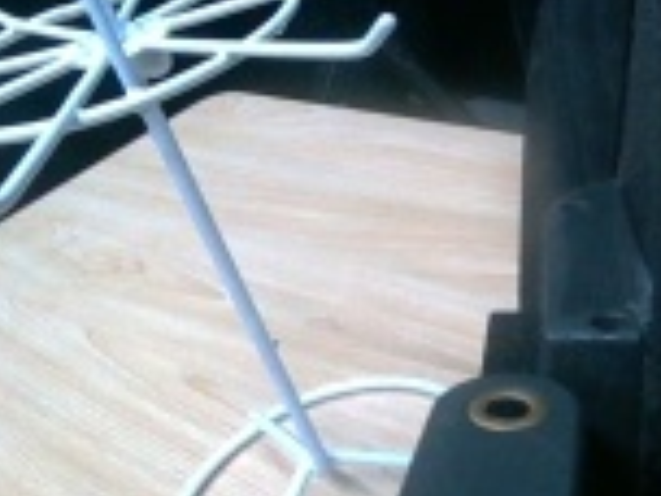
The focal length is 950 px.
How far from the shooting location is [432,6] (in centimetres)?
172.0

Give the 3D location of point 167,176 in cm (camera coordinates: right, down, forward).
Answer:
(-10.6, -4.9, 68.4)

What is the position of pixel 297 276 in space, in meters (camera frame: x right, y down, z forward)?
(-0.015, 0.015, 0.532)

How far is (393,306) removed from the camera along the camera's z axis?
0.482 meters

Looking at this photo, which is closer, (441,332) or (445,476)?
(445,476)

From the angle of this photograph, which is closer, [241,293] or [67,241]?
[241,293]

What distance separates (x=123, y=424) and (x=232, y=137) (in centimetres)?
28.8

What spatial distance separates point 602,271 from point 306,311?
0.418 m

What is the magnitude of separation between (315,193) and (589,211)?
0.511m

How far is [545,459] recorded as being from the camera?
0.065m

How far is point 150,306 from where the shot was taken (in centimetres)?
54.9

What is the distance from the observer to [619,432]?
0.078 metres

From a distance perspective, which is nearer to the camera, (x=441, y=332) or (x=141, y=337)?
(x=441, y=332)

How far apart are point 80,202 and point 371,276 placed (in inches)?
10.22

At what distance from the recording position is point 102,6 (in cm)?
25.3

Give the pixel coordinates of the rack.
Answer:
(106, 63)

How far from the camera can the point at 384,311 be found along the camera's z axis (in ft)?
1.576

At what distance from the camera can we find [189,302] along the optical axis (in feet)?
1.780
